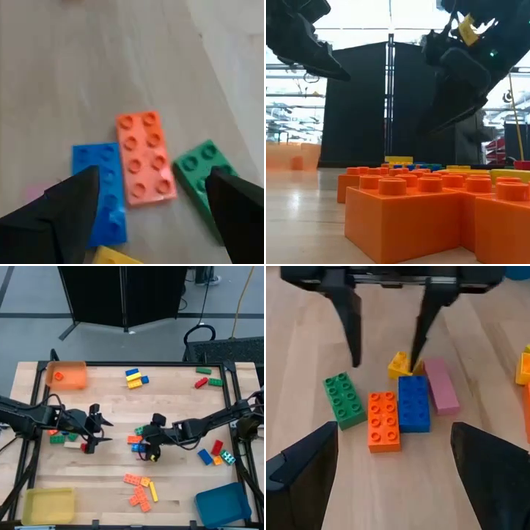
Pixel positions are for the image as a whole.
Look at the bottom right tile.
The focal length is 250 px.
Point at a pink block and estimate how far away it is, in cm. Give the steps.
Position in the image: (441, 385)
Opposite edges: (430, 389), (452, 382)
Span in the image = sqrt((452 - 430)^2 + (389 - 382)^2) = 23 px
Real span: about 2.6 cm
Distance = focal length * real span / span in the image = 250 * 2.6 / 23 = 28.3 cm
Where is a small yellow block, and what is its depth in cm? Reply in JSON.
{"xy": [399, 364], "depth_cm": 30.1}
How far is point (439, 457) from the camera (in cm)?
25.1
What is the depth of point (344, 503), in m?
0.24
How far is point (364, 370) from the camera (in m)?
0.33
